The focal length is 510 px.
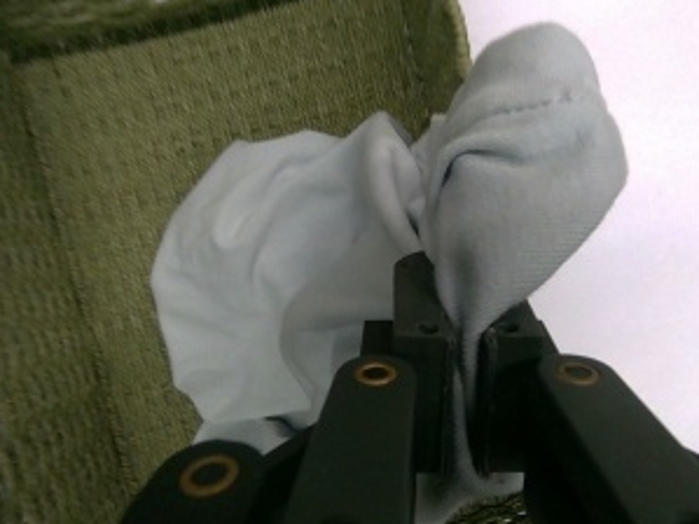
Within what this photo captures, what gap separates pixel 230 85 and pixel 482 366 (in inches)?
11.65

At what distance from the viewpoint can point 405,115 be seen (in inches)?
12.89

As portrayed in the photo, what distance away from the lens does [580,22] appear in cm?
32.9

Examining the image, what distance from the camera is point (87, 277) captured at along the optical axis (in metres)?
0.338

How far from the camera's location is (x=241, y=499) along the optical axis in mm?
55

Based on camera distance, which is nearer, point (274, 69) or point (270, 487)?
point (270, 487)

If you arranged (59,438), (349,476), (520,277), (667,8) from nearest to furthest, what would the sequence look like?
1. (349,476)
2. (520,277)
3. (59,438)
4. (667,8)

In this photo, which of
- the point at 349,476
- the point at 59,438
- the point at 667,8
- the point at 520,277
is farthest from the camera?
the point at 667,8

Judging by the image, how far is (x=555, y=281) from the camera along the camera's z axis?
33.8cm

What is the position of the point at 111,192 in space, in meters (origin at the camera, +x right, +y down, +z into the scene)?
(-0.151, -0.044, 0.335)

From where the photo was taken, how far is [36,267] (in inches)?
11.88

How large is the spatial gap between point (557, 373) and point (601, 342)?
0.306 meters

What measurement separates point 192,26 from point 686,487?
35.4 cm

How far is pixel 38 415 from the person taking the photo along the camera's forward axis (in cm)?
27.2

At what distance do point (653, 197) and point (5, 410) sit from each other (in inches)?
15.66

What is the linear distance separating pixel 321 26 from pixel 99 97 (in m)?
0.148

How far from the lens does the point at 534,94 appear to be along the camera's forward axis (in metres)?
0.091

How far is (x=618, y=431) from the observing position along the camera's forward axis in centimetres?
5.8

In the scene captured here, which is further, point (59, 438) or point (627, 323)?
point (627, 323)

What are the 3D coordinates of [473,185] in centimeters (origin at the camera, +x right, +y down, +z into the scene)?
(2.3, -1.4, 9.0)

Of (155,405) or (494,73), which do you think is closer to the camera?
(494,73)

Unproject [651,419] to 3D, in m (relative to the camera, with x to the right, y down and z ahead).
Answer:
(0.038, 0.020, 0.060)

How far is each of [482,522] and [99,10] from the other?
0.389 m
